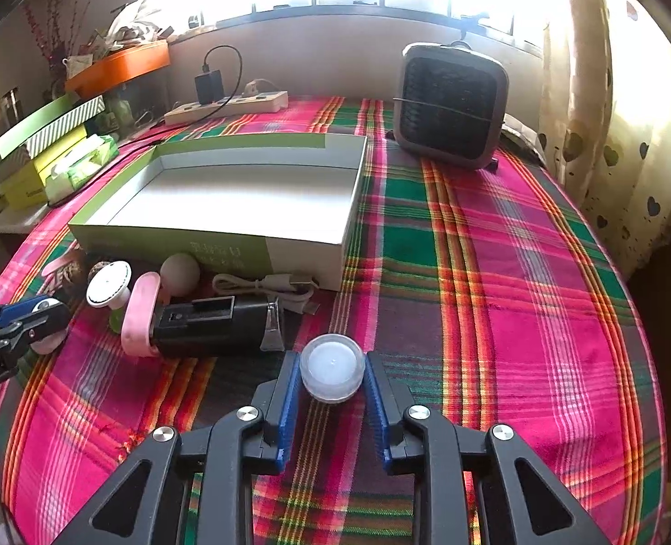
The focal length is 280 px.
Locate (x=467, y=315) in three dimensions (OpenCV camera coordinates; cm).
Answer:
(7.6, 2.4, 14.8)

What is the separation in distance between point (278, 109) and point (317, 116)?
8.6 centimetres

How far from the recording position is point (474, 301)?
0.506ft

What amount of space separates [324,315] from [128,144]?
56.0 cm

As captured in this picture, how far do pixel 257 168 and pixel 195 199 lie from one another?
0.230 feet

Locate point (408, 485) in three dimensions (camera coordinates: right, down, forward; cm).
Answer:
(3.1, 8.8, 8.9)

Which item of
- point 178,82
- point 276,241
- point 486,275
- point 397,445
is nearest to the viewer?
point 397,445

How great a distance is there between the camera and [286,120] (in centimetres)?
38.3

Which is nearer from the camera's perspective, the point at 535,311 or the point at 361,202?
the point at 535,311

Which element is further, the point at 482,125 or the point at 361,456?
the point at 482,125

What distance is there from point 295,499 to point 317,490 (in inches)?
0.40

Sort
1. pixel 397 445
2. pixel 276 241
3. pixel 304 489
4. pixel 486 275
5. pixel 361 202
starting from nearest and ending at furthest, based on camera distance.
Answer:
pixel 397 445
pixel 304 489
pixel 276 241
pixel 486 275
pixel 361 202

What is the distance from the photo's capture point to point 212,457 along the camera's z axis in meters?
0.054

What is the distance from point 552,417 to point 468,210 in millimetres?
176

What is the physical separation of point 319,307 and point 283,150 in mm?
172

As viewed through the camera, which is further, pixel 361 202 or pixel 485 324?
pixel 361 202

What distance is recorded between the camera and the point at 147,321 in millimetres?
117

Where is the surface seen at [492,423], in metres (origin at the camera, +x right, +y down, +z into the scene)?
(0.076, 0.071, 0.105)

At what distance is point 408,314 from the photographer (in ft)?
0.488

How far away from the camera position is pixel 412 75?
0.227 metres

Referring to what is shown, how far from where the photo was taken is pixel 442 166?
0.899 feet

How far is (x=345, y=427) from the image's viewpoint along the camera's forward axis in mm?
108

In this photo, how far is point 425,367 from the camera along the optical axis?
0.127 m
